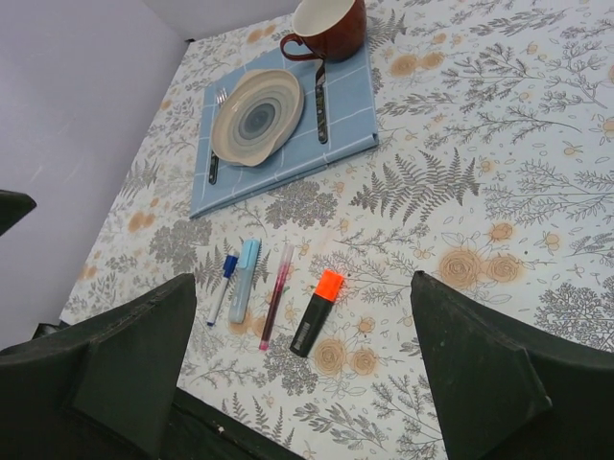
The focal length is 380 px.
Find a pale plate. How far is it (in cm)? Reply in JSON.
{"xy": [259, 117], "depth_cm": 64.3}
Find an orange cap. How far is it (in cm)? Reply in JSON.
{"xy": [329, 285], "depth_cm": 44.8}
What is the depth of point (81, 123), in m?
0.78
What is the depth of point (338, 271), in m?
0.46
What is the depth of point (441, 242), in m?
0.41
